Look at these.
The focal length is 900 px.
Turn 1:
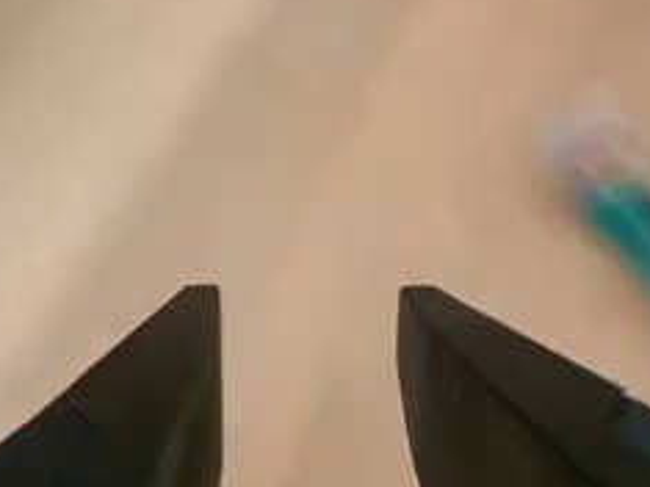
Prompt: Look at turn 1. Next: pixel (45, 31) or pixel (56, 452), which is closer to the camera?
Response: pixel (56, 452)

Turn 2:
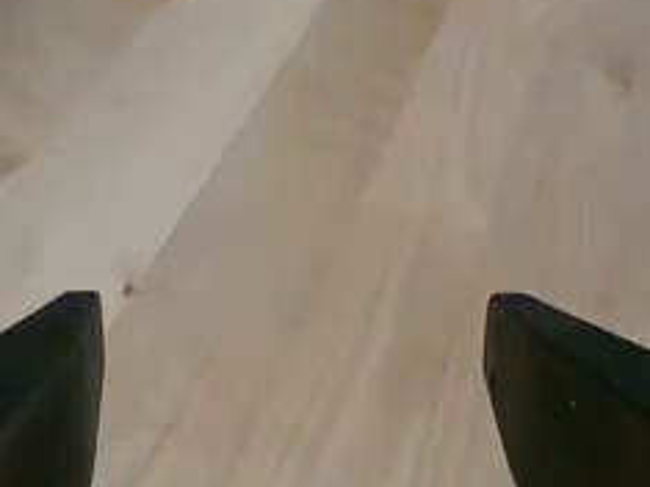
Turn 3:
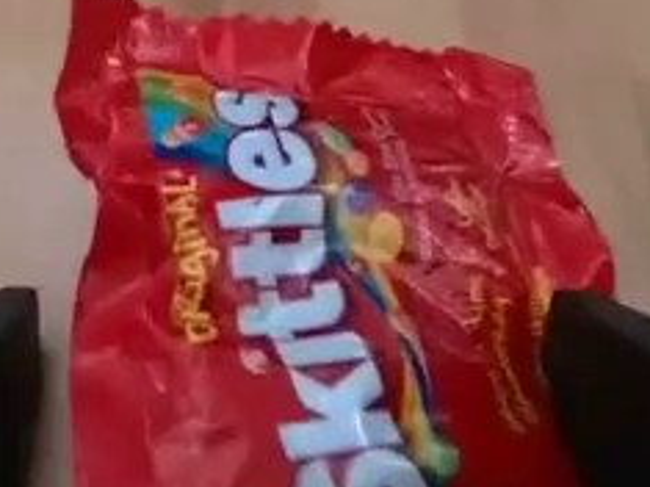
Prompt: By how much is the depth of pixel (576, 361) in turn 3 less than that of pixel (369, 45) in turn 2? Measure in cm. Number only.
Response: 25.5

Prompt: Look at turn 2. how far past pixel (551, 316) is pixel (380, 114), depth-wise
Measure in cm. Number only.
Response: 23.5

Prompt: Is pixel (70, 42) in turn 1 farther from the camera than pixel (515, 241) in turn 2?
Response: No

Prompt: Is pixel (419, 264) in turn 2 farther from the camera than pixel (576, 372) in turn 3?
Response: Yes

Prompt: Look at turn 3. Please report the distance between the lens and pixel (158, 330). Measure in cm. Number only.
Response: 8.5

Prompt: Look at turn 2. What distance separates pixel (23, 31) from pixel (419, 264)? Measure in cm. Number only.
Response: 15.1

